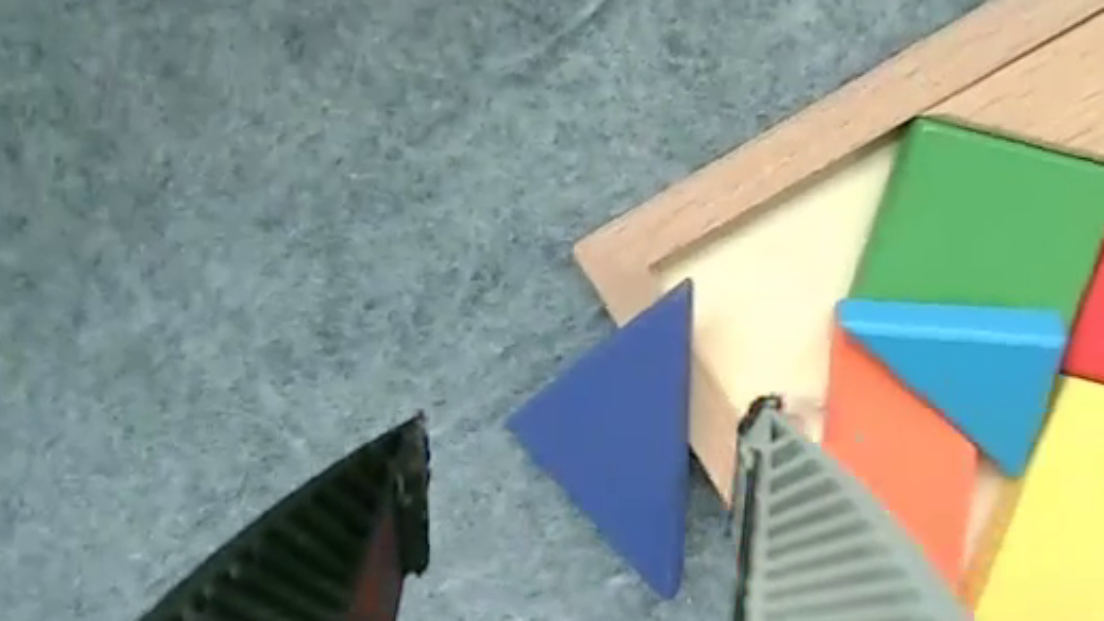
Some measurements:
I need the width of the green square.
Roughly 3.6 centimeters.
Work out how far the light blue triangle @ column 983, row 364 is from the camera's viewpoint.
Roughly 16.4 centimeters.
